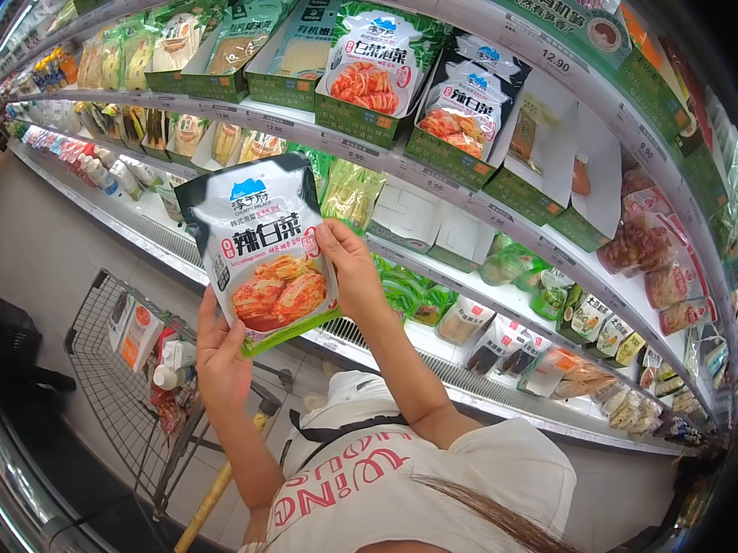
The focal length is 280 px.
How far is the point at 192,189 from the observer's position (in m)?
0.227

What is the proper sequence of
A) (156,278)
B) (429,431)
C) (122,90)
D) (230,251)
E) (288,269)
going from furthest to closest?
(156,278)
(122,90)
(429,431)
(288,269)
(230,251)

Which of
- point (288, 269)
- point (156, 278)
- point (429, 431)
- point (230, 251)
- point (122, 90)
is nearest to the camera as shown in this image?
point (230, 251)

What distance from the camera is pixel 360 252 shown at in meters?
0.318

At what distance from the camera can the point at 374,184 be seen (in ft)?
2.274

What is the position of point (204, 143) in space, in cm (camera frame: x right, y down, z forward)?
(-47.3, -39.7, 66.3)

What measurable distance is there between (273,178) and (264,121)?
24.8 centimetres

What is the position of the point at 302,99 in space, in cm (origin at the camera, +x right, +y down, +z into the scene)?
(-10.4, -29.8, 40.1)

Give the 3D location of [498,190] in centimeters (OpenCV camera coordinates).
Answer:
(21.0, -13.6, 40.7)

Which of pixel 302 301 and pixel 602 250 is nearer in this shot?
pixel 302 301

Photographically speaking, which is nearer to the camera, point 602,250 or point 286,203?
point 286,203

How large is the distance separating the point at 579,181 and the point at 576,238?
16.0 centimetres

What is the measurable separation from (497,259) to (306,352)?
1083 mm

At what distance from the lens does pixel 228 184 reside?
0.241m

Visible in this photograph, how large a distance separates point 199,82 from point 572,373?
1.496 metres

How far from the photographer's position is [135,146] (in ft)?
2.188

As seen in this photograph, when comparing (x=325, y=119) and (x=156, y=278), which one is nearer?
(x=325, y=119)

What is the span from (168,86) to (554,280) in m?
1.104

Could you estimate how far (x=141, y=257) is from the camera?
4.392 ft

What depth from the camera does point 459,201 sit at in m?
0.436

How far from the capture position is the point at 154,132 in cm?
62.5

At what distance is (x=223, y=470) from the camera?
1.205 ft

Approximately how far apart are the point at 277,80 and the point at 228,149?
407 millimetres
